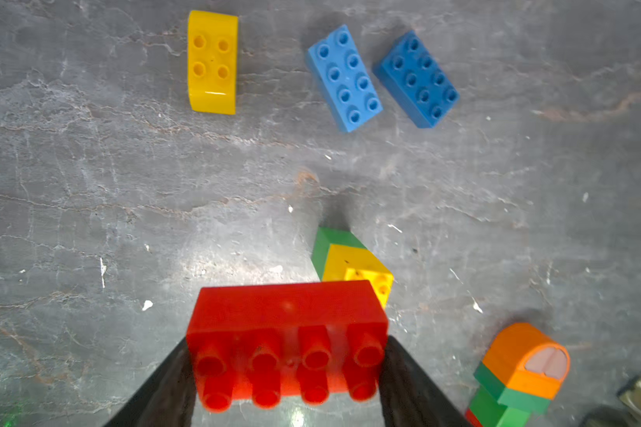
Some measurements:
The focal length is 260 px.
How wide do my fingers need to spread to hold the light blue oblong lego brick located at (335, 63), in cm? About 3.6 cm, judging by the image.
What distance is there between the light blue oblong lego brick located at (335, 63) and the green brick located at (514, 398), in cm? Straight line: 35.8 cm.
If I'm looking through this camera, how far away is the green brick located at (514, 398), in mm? I'd say 268 mm.
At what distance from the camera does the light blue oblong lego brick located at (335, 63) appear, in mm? Roughly 189 mm.
